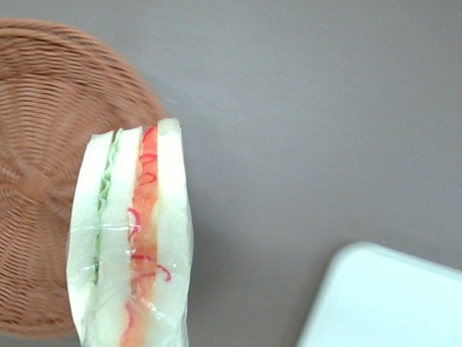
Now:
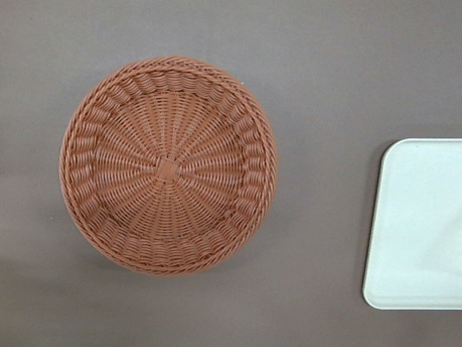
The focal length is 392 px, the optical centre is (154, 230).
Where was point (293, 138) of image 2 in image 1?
[222, 198]
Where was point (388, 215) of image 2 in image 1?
[323, 341]
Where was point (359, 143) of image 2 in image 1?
[309, 233]
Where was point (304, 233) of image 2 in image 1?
[205, 330]
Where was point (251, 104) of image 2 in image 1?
hidden
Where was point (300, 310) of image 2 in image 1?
out of view
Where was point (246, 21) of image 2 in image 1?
[198, 20]
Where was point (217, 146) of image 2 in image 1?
hidden
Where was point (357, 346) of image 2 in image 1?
out of view
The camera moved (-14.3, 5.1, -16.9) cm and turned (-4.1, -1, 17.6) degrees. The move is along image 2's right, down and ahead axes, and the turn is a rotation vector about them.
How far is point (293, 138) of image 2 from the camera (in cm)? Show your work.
Match in image 1: (222, 198)
Lens distortion: small
With the camera's turn undone = (222, 198) rotated by (4.1, 1, -17.6) degrees = (212, 149)
Parallax in x = 212 - 293 = -81 px
Pixels from centre = 212 - 154 = 58 px
Depth = (focal length · move right - pixels from centre · move ahead) / parallax = (392 · (-14.3) - 58 · (-16.9)) / (-81) = (-5605.6 - (-980.2)) / (-81) = -4625.4 / (-81) = 57.1 cm
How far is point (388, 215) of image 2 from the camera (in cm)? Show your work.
Match in image 1: (323, 341)
Lens distortion: small
With the camera's turn undone = (323, 341) rotated by (4.1, 1, -17.6) degrees = (350, 256)
Parallax in y = 256 - 215 = 41 px
Pixels from centre = 256 - 230 = 26 px
Depth = (focal length · move down - pixels from centre · move ahead) / parallax = (392 · 5.1 - 26 · (-16.9)) / 41 = (1999.2 - (-439.4)) / 41 = 2438.6 / 41 = 59.5 cm
